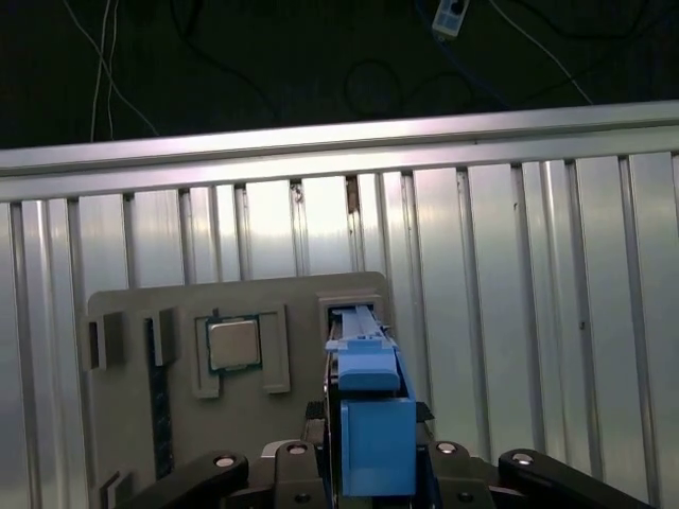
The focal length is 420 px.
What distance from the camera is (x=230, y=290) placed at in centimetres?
29.1

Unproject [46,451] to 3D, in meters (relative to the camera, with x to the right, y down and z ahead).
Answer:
(-0.206, 0.136, 0.294)

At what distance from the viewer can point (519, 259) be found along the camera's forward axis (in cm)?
30.5

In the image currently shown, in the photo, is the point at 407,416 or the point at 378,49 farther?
the point at 378,49

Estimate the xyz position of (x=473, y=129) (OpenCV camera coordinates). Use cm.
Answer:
(9.8, -9.3, 30.2)

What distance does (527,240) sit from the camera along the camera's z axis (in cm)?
30.5

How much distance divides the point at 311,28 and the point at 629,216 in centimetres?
106.2

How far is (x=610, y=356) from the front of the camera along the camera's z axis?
11.92 inches

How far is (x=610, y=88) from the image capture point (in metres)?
1.17

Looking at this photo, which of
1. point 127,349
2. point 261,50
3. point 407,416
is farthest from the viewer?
point 261,50

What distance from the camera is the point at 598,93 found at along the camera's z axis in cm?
116.6

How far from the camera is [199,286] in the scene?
0.29m

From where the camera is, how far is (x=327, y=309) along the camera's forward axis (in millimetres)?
264

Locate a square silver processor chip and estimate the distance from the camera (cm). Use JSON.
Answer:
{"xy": [234, 341], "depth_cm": 28.1}

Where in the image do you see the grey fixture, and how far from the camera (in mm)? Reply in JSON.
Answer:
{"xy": [128, 308], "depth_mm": 289}

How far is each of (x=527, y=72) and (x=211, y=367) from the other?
122.3 cm

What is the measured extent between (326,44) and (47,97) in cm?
77.6

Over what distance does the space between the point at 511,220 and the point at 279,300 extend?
176 millimetres

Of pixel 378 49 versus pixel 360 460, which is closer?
pixel 360 460
